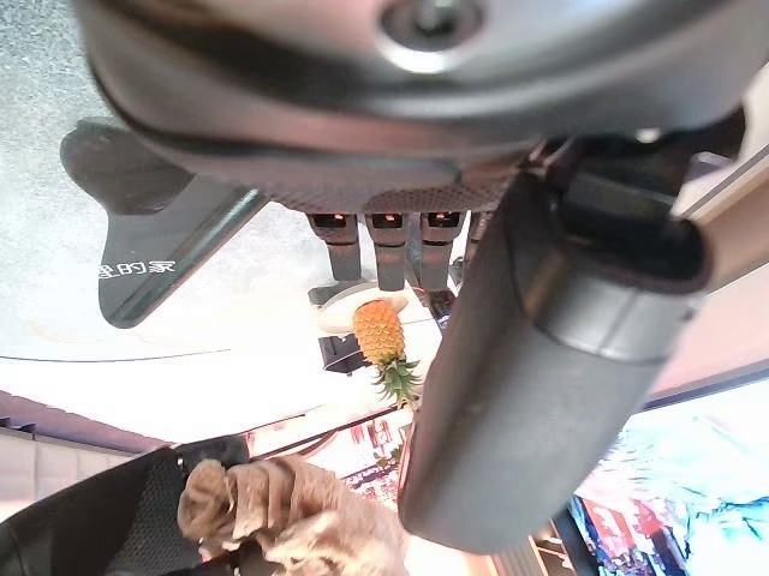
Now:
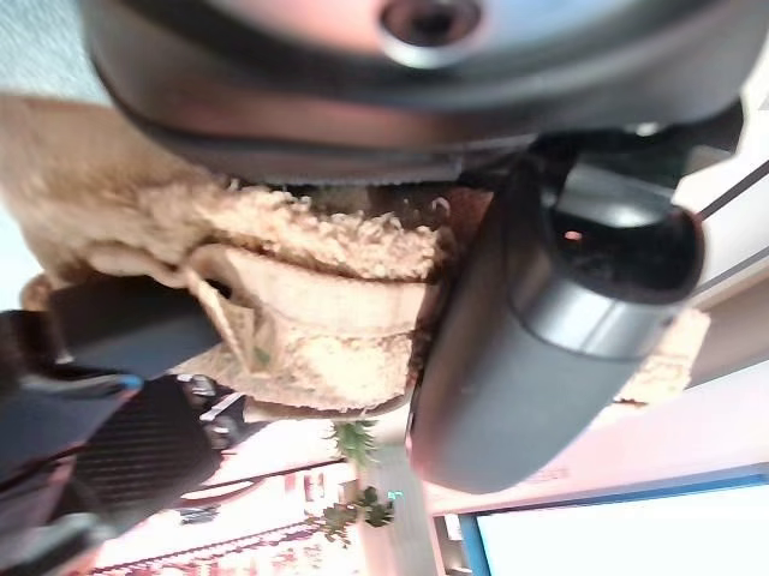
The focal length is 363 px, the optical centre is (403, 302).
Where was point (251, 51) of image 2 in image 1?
on the gripper
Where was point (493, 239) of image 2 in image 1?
on the gripper
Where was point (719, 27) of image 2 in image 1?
on the gripper
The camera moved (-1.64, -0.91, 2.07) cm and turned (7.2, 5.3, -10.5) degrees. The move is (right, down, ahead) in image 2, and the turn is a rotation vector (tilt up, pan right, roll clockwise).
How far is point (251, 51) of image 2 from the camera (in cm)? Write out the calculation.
Match in image 1: it moves with the camera, so can't triangulate
Estimated depth ≈ 4.8 cm
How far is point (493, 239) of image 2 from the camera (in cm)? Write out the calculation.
Match in image 1: it moves with the camera, so can't triangulate
Estimated depth ≈ 6.7 cm
